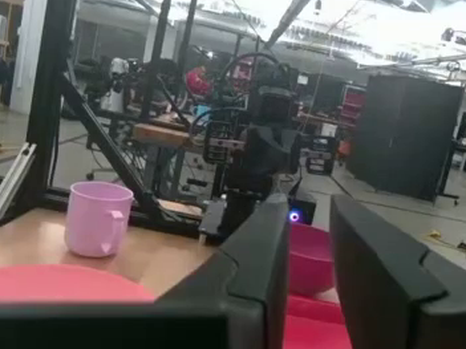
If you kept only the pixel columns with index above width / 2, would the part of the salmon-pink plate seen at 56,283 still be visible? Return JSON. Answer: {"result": "no"}
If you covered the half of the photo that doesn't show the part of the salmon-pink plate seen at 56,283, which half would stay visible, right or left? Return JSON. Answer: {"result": "left"}
